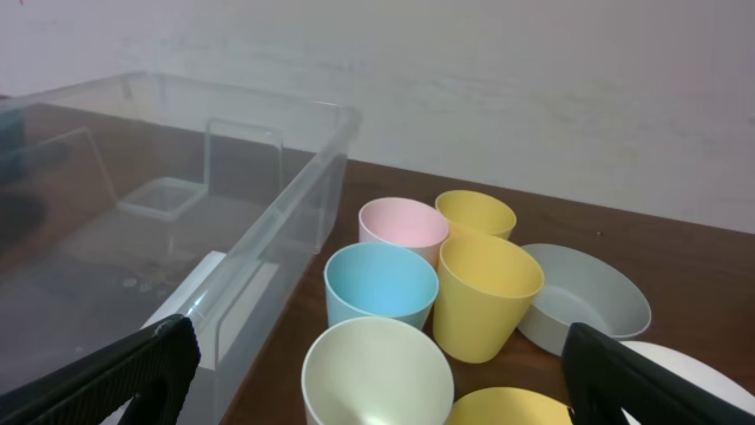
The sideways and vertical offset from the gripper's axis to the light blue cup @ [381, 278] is 0.2 inches to the right and 3.9 inches down.
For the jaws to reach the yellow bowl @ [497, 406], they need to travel 2.9 inches to the right, 5.2 inches down and 3.5 inches forward.
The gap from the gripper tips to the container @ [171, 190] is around 17.7 inches.
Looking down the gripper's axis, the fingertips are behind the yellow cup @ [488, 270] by 7.9 inches.
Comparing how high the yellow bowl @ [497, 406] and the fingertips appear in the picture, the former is lower.
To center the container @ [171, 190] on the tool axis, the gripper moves 9.8 inches to the left and 3.9 inches down.
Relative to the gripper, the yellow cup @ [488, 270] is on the right.
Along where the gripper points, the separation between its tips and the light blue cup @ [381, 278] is 6.9 inches.
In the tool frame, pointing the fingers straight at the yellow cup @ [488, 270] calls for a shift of 3.8 inches to the right and 4.3 inches down.
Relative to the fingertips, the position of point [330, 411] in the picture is lower.
